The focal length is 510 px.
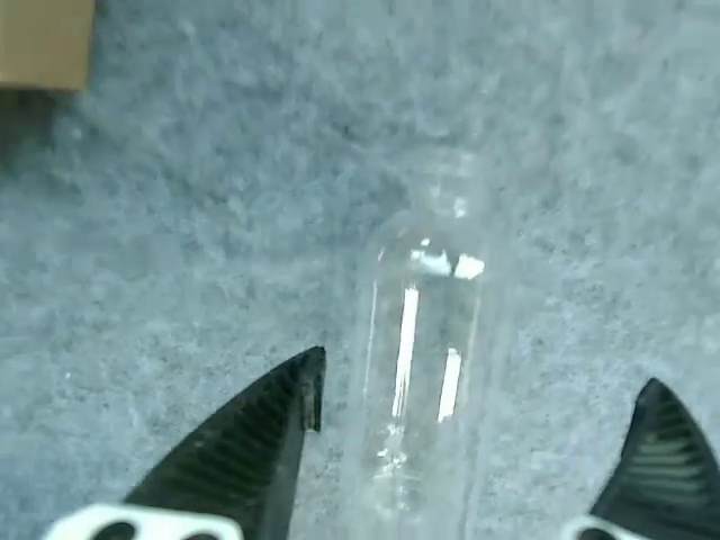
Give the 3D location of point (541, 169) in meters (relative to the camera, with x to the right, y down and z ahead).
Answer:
(0.048, -0.029, 0.144)

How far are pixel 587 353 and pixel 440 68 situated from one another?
99 millimetres

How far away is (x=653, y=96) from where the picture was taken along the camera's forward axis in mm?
140

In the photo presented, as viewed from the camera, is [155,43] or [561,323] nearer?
[155,43]

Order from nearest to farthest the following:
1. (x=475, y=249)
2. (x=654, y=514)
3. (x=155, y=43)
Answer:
(x=654, y=514) → (x=155, y=43) → (x=475, y=249)

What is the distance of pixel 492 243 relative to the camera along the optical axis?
0.489 feet

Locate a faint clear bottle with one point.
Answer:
[422, 372]

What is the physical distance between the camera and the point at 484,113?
13.8 cm

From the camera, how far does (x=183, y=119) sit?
0.134 meters

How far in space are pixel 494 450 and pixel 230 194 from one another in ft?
0.387

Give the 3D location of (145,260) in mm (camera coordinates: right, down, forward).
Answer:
(-64, -3, 144)

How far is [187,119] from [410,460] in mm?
125

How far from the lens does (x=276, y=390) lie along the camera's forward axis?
111 mm

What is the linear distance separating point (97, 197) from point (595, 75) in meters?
0.139

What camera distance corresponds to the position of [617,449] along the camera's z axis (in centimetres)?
17.4

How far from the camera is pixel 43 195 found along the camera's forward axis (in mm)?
137

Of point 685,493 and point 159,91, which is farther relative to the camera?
point 159,91

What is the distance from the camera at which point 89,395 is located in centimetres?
15.4
